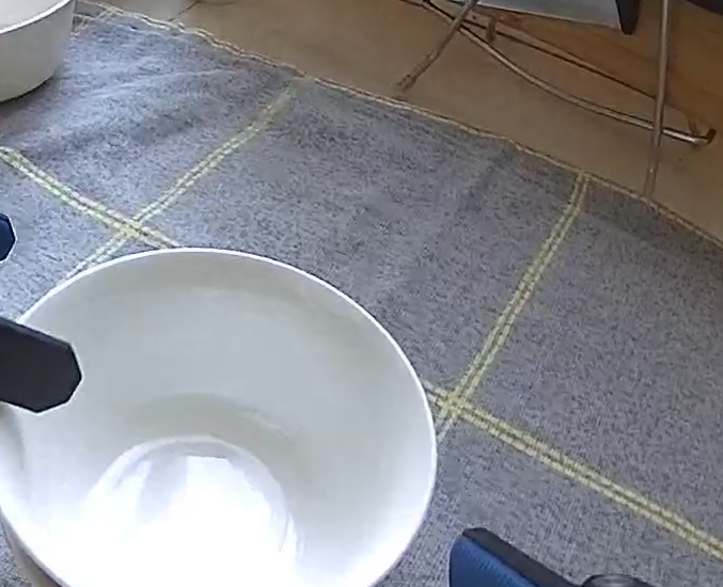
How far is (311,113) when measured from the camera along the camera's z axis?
39.1 cm

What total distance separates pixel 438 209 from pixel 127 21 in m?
0.238

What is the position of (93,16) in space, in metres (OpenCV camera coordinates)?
(-0.162, -0.177, 0.457)

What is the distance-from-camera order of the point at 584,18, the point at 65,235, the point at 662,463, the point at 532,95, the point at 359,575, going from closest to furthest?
the point at 359,575, the point at 662,463, the point at 65,235, the point at 584,18, the point at 532,95

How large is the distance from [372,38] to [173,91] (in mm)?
137

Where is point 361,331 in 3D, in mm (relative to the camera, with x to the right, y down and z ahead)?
(0, 9, 197)

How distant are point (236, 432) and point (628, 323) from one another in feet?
0.636

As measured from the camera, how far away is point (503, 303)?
0.325 metres

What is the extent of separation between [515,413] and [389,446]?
11.5 centimetres

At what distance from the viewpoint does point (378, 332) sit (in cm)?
19.5

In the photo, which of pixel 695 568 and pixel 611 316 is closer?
pixel 695 568

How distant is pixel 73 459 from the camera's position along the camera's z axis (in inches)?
7.16

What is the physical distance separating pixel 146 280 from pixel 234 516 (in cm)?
6.4

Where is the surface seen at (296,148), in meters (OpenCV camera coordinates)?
(-0.030, -0.070, 0.377)

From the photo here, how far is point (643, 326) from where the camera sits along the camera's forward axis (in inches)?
12.90

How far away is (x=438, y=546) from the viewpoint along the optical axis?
0.807ft

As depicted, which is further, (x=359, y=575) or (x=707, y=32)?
(x=707, y=32)

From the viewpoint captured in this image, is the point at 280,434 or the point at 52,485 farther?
the point at 280,434

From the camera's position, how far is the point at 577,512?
0.857ft

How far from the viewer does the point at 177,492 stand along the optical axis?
0.629ft

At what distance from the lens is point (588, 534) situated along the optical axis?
0.256 m

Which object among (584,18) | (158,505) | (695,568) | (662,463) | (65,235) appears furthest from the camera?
(584,18)
